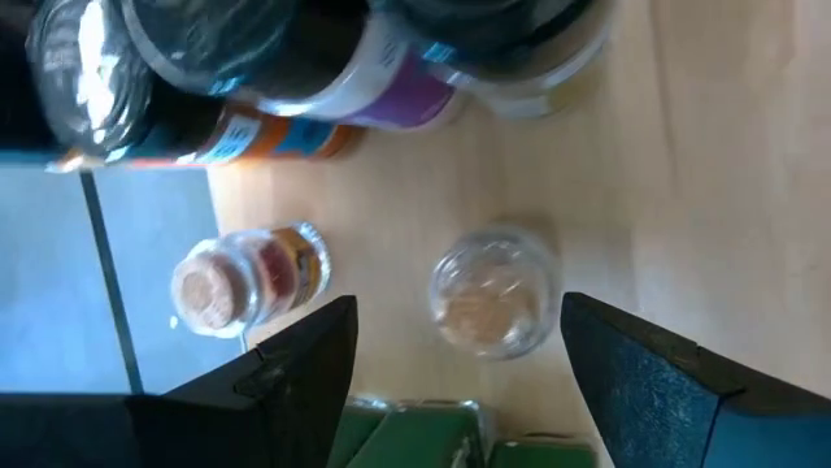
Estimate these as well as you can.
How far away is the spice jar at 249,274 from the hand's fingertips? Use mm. 88 millimetres
